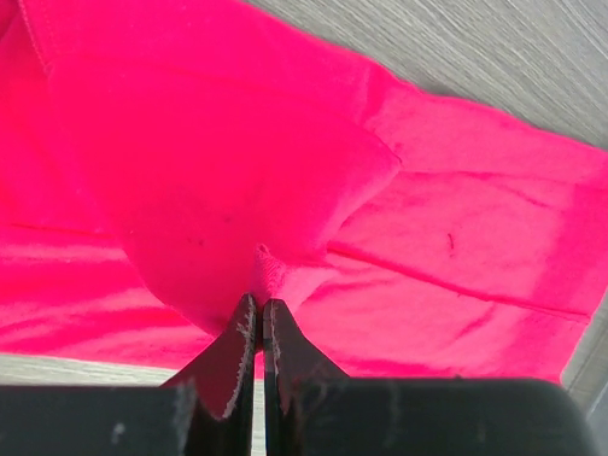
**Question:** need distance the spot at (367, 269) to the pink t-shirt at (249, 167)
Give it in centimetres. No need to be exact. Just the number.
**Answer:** 13

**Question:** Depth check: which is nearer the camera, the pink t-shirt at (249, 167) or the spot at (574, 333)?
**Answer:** pink t-shirt at (249, 167)

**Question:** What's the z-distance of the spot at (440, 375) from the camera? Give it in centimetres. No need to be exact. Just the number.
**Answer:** 47

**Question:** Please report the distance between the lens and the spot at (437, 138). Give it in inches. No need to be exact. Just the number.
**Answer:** 14

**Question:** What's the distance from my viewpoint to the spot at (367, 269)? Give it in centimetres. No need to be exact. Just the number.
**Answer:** 37

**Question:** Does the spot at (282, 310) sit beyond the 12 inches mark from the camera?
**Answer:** No

